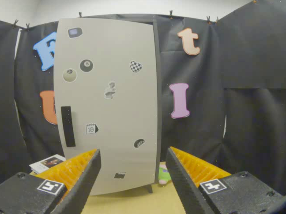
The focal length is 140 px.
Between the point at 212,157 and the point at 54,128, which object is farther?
the point at 212,157

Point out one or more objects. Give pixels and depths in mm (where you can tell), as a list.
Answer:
- dark handle (68,126)
- shoe cabinet (107,102): 475 mm
- door (111,66): 466 mm

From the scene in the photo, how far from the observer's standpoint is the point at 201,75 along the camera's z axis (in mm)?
1164

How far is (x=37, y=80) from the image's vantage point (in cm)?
95.4

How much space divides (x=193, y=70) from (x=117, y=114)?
918mm

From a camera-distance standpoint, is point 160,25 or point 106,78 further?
point 160,25

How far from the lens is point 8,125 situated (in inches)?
31.26

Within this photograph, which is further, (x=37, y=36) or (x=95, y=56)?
(x=37, y=36)

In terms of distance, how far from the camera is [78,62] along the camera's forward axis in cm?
41.4

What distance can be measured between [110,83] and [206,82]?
3.283 ft

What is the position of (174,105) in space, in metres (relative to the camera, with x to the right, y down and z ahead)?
(0.260, -0.017, 1.170)

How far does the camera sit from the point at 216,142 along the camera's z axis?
4.126 ft

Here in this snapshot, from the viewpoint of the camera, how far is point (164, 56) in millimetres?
1111

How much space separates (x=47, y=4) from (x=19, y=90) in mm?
1210

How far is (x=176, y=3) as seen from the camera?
3.533ft

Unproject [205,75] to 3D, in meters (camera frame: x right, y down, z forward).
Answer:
(0.561, -0.316, 1.176)

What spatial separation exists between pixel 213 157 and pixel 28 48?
2.180m

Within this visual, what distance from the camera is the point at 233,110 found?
1.115 metres
